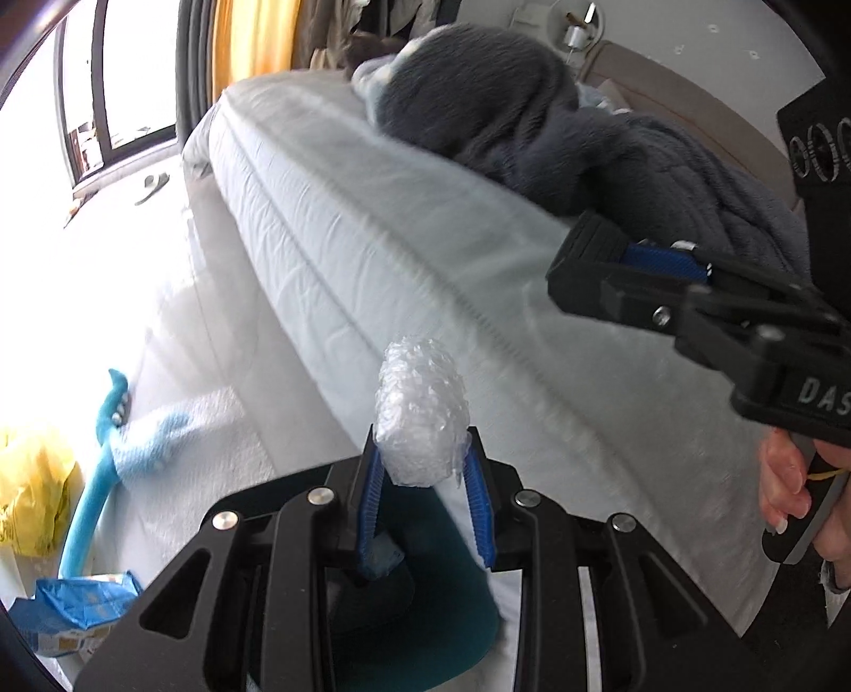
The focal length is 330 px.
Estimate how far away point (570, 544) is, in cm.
5.9
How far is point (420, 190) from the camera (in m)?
0.24
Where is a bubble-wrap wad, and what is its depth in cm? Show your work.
Position in the image: (420, 404)
Edge pixels: (376, 410), (469, 415)
Span in the image = sqrt((469 - 376)^2 + (415 - 410)^2) = 93 px
Physical span ≈ 3.2 cm
Depth = focal length * physical span / span in the image = 330 * 3.2 / 93 = 11.4 cm
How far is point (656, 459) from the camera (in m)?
0.14
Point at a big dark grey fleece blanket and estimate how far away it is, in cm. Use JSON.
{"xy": [489, 99], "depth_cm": 21.6}
